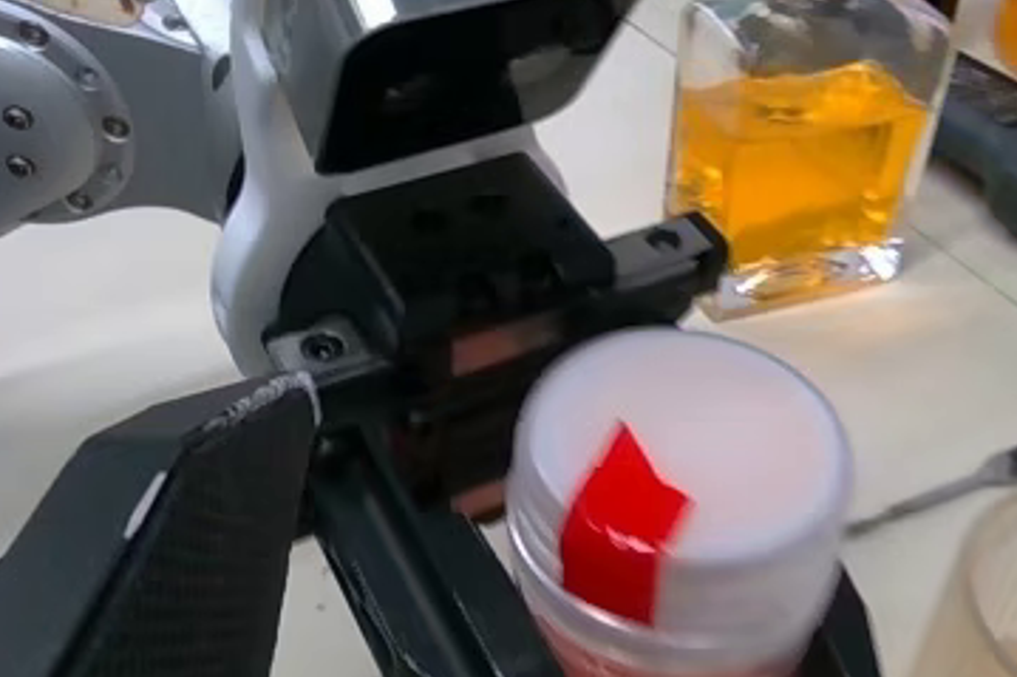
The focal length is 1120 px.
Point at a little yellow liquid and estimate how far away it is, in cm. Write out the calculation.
Location: (797, 162)
Endpoints: (669, 207), (912, 166)
Apparent span = sqrt((912 - 669)^2 + (207 - 166)^2) = 246 px
Real span ≈ 9.5 cm
Depth = focal length * real span / apparent span = 1120 * 9.5 / 246 = 43.3 cm
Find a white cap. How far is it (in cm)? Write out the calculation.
Location: (729, 423)
Endpoints: (649, 668), (705, 335)
Apparent span = sqrt((705 - 649)^2 + (668 - 335)^2) = 338 px
Real span ≈ 3.8 cm
Depth = focal length * real span / apparent span = 1120 * 3.8 / 338 = 12.6 cm
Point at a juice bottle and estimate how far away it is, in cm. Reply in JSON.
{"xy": [678, 499], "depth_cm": 11.3}
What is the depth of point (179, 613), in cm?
7.1
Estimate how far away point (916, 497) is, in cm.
37.8
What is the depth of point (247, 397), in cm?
9.1
